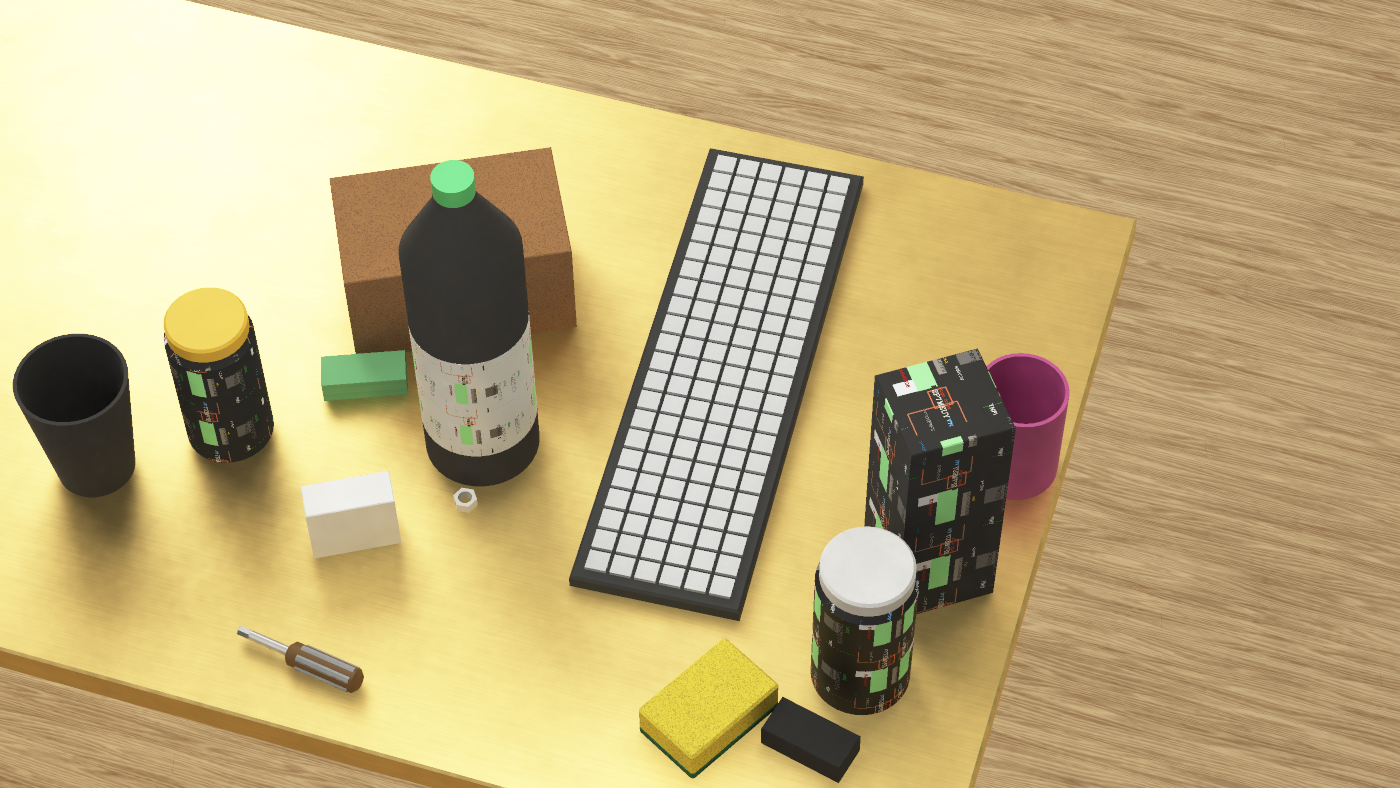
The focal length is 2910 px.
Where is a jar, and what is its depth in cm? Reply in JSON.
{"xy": [864, 620], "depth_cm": 198.9}
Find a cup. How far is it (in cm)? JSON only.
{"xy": [77, 394], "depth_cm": 220.7}
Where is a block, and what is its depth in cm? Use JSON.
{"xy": [810, 739], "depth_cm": 205.8}
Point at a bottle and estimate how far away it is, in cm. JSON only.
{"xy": [470, 332], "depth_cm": 206.1}
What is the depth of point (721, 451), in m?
2.216
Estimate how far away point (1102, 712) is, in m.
2.986
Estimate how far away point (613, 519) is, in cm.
217.6
